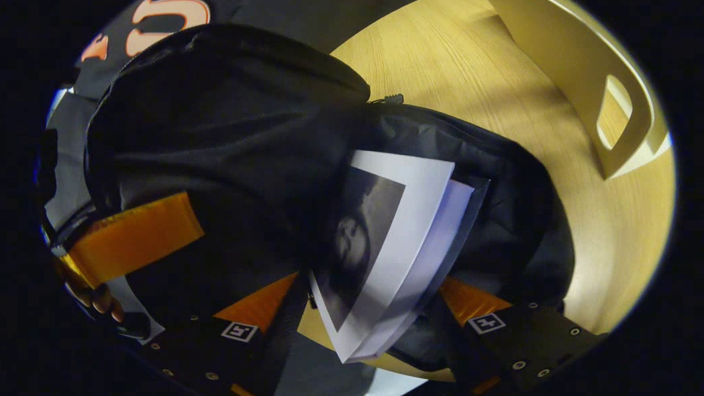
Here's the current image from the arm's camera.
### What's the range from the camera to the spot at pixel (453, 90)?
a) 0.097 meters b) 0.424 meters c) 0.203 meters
c

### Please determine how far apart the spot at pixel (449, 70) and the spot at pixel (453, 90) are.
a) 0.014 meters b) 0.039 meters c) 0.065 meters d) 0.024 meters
b

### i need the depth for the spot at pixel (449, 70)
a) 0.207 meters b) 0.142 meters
a

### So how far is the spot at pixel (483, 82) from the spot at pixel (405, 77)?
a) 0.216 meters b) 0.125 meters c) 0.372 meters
b

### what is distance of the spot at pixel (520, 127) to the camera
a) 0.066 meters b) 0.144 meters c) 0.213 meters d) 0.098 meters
b

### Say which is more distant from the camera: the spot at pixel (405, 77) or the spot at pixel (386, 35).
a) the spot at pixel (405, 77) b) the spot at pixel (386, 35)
b

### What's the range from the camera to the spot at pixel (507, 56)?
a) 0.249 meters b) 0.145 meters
b

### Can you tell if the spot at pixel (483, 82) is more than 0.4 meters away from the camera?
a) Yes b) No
b

